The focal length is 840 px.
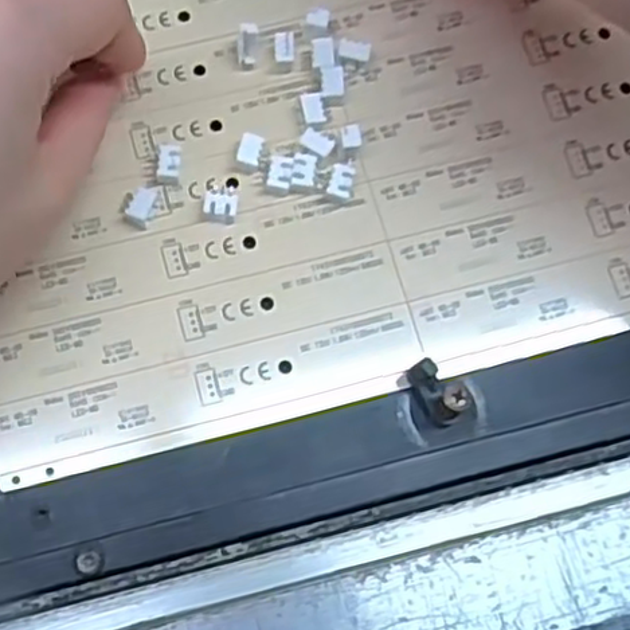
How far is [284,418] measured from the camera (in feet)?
0.811

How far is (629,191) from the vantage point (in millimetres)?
281

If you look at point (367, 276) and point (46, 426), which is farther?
point (367, 276)

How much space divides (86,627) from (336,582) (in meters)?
0.069

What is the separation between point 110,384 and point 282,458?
55mm

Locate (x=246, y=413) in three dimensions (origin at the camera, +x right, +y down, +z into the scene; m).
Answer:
(-0.021, 0.029, 0.246)

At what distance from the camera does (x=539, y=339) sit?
265 millimetres

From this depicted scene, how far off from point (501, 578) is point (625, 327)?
88mm

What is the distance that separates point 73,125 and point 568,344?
0.521 ft

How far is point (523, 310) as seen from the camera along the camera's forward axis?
0.267 meters

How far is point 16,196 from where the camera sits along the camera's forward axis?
0.638 ft

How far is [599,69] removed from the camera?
290 millimetres

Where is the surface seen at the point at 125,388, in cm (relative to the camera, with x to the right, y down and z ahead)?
(-5.6, 2.2, 24.2)

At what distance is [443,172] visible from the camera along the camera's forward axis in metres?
0.275

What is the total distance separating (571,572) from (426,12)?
17.9cm

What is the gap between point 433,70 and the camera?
28.3 centimetres

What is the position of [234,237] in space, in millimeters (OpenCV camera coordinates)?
(-26, -23, 260)

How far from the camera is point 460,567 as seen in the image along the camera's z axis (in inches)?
9.16

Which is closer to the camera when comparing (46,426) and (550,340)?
(46,426)

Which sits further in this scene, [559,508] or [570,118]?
[570,118]

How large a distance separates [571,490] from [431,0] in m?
0.162
